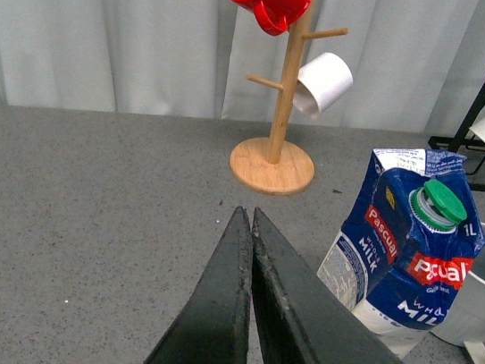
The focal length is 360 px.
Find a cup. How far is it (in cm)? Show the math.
Position in the image: (324, 78)
Edges: (296, 107), (342, 60)
Apparent span = √((342 − 296)² + (107 − 60)²) = 66 px
Physical span ≈ 9.1 cm
Depth = focal length × physical span ÷ apparent span = 360 × 9.1 ÷ 66 = 49.6 cm
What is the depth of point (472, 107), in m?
0.53
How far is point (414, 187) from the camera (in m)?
0.24
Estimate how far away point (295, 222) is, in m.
0.47
